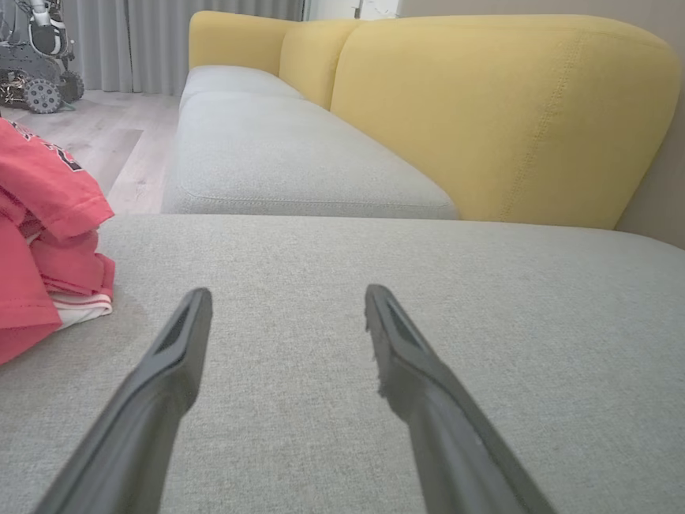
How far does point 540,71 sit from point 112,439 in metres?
0.819

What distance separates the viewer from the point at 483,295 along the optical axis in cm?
38.4

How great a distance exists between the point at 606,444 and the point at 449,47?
35.17 inches

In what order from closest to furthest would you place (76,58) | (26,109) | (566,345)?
(566,345)
(26,109)
(76,58)

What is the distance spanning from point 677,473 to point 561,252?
30.5 cm

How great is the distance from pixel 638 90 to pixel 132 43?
3.525 meters

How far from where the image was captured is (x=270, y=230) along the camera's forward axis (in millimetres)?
447

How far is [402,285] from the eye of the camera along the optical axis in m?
0.375

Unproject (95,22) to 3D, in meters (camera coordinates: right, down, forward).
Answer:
(-1.973, -1.898, 2.832)

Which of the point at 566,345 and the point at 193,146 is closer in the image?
the point at 566,345

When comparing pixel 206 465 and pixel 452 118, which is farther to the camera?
pixel 452 118

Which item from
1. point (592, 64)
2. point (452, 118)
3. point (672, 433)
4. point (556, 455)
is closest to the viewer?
point (556, 455)

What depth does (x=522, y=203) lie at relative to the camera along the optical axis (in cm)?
76.9

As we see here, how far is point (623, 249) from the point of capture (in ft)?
1.938

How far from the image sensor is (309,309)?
1.041 ft

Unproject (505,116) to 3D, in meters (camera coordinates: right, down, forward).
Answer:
(0.295, -0.257, 0.754)

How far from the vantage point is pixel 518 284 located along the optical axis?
0.417 m

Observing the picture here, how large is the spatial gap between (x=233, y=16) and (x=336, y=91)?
1.455 metres

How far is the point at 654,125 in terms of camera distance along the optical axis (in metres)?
0.755

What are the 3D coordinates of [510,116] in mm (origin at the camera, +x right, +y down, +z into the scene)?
(300, -253, 745)

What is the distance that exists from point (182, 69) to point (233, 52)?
3.193 ft

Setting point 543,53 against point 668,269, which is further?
point 543,53

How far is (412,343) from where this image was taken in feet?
0.281
